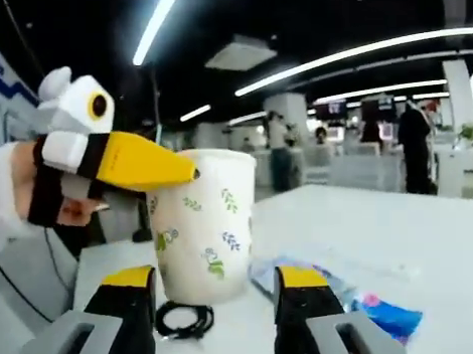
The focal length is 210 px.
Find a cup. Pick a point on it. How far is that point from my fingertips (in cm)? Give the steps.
Where the fingertips would meet: pixel (227, 259), depth ≈ 12.8 cm
Cup: pixel (201, 217), depth ≈ 10.4 cm
Ahead = object depth - fingertip depth = 10.4 - 12.8 = -2.4 cm
Right of the fingertips ≈ -1.5 cm
Down from the fingertips ≈ -3.3 cm
Straight-line distance = √(ahead² + right² + down²) = √((-2.4)² + (-1.5)² + (-3.3)²) = 4.3 cm
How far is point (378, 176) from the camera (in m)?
0.834
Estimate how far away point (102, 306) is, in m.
0.056
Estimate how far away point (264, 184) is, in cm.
435.9
